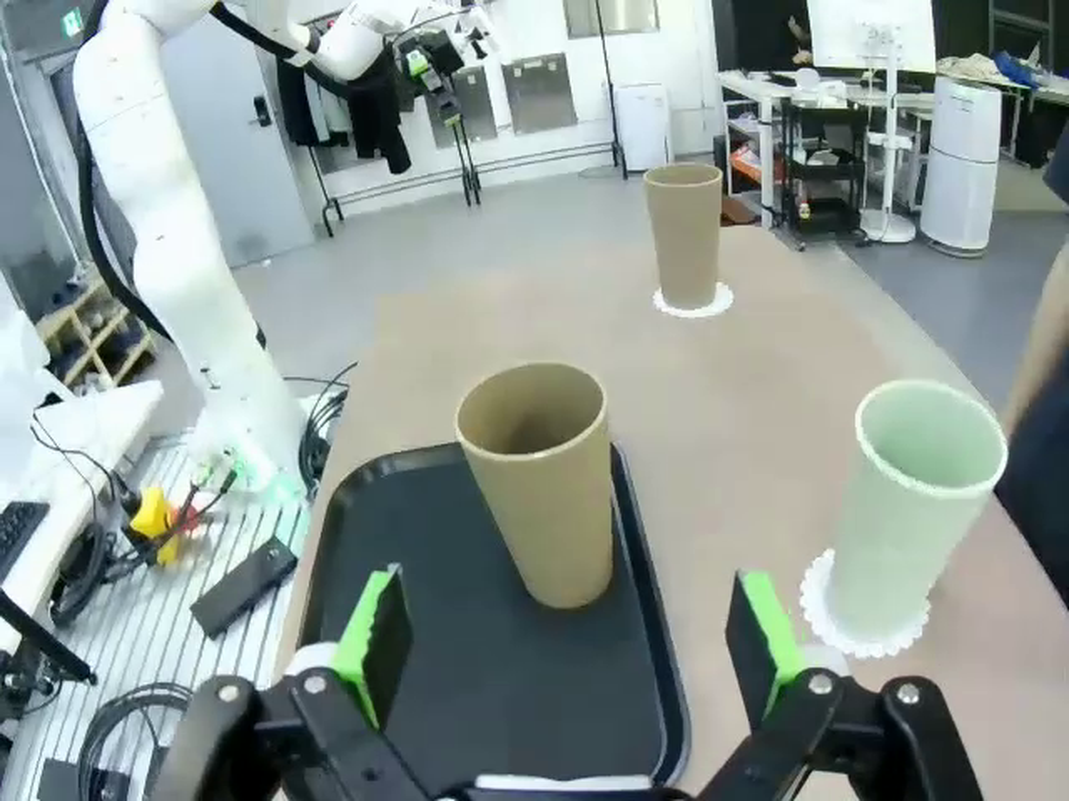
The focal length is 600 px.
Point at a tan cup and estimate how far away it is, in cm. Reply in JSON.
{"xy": [531, 424], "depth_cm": 37.5}
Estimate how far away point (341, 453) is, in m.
0.590
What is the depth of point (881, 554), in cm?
27.7
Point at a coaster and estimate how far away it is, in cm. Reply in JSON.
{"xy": [725, 296], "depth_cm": 69.7}
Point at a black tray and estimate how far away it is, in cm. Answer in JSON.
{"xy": [525, 688], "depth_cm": 36.3}
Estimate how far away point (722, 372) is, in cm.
58.4
